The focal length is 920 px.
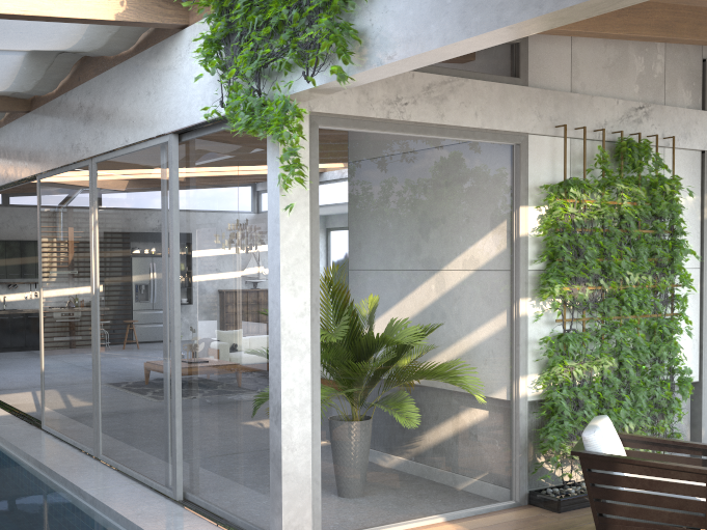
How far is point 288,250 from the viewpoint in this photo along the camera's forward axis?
17.9 feet

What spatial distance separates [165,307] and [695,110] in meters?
4.52

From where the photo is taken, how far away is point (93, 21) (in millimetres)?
6175

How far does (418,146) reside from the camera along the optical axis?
19.9 feet

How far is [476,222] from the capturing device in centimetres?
635

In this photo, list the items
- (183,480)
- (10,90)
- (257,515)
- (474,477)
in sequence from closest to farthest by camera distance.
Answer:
(257,515), (474,477), (183,480), (10,90)

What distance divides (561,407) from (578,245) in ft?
3.82

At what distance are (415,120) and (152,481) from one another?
3.51 metres

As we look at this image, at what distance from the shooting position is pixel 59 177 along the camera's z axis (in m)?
9.12

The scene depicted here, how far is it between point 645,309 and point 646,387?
1.99ft

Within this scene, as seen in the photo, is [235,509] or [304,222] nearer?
[304,222]

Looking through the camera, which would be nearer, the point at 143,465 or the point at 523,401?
the point at 523,401

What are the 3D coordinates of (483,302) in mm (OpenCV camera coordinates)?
(897, 260, 6389)

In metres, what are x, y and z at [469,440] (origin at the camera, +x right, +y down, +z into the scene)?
(0.80, 1.21, 6.32)

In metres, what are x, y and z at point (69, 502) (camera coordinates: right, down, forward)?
(-2.19, 1.83, 6.98)

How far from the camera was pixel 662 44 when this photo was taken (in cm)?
742

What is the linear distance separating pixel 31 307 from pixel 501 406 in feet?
49.8

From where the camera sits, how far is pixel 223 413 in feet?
20.6

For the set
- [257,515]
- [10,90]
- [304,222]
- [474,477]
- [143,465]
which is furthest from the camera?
[10,90]

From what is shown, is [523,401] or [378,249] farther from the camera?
[523,401]

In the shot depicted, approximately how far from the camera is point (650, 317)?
7.12 metres

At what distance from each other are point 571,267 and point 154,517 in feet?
11.2

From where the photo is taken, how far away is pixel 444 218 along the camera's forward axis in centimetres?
620
